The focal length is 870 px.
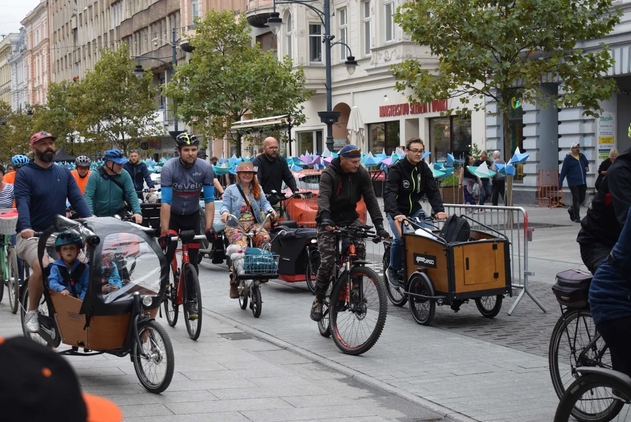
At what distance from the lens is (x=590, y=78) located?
18656mm

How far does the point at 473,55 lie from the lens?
18.2 meters

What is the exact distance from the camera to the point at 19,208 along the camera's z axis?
7.80m

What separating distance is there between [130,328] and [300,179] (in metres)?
12.7

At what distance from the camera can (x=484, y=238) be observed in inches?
355

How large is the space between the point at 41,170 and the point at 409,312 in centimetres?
429

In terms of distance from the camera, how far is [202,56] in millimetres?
36219

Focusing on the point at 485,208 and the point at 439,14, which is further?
the point at 439,14

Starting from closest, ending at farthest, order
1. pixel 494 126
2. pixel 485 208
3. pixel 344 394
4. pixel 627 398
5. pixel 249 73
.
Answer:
pixel 627 398 < pixel 344 394 < pixel 485 208 < pixel 494 126 < pixel 249 73

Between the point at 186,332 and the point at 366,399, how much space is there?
10.5ft

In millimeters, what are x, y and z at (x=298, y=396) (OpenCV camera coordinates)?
(-119, 1301, 6086)

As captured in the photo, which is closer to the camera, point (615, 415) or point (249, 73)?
point (615, 415)

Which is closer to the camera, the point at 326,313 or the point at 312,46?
the point at 326,313

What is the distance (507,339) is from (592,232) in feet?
11.1

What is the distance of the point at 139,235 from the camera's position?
6445 mm

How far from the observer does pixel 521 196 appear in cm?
2727

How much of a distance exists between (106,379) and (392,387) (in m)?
2.20

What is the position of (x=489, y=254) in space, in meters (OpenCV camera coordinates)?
(1.75, 0.43, 8.73)

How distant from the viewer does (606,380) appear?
3.82 meters

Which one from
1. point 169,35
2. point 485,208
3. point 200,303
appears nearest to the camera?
point 200,303

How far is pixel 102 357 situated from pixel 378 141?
30.0m

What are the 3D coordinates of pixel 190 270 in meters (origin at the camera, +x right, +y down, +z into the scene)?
(-1.22, 0.58, 8.46)

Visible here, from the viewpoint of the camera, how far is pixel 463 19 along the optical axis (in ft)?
60.6
